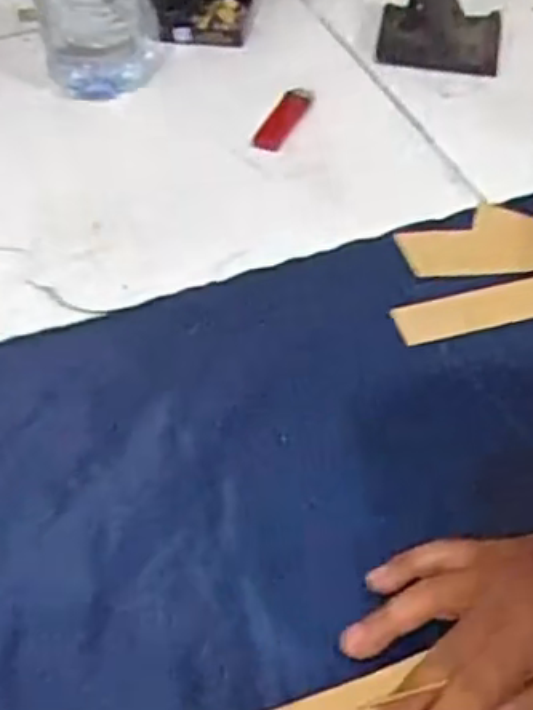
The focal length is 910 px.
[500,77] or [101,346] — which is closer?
[101,346]

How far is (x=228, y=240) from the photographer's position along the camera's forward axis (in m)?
0.663

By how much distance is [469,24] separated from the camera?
840 mm

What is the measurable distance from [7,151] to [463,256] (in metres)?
0.372

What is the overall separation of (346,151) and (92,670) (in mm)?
463

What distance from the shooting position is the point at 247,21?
0.885 metres

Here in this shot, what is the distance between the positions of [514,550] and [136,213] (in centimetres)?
37.5

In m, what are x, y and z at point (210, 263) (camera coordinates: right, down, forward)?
(-0.040, -0.067, 0.652)

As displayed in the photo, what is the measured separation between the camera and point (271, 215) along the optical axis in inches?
26.87

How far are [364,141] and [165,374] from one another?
299 millimetres

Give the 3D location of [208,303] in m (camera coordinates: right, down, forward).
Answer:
(-0.040, -0.036, 0.627)

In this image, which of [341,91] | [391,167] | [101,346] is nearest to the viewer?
[101,346]

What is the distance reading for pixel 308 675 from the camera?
44.9cm

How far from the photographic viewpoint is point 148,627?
46.1 centimetres

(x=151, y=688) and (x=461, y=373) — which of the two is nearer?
(x=151, y=688)

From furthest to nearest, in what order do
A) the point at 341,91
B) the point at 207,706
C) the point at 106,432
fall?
the point at 341,91 > the point at 106,432 > the point at 207,706

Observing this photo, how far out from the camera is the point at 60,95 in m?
0.807

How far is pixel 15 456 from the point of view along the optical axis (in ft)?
1.738

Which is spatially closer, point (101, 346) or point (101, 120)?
point (101, 346)

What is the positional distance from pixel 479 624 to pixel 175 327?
0.286 m

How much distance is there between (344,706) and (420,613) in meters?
0.057

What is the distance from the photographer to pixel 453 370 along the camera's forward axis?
586 mm

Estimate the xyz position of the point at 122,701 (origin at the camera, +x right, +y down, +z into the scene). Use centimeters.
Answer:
(-6.9, 16.6, 43.8)
